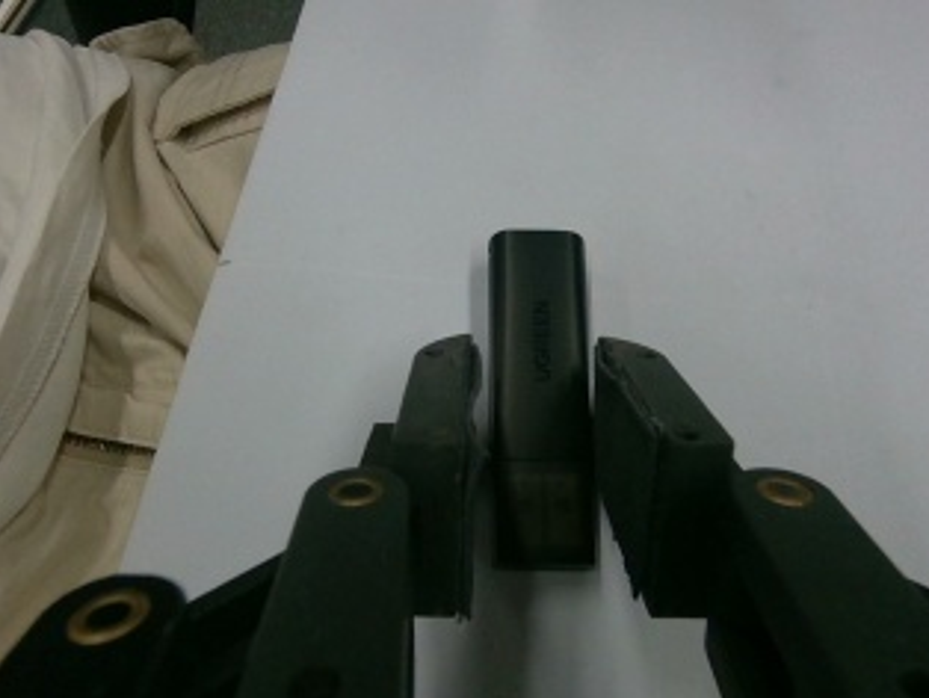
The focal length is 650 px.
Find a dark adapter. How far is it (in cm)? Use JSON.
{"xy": [539, 397], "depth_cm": 9.4}
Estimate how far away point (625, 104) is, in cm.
15.6
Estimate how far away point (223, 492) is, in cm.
10.9
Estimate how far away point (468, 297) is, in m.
0.129
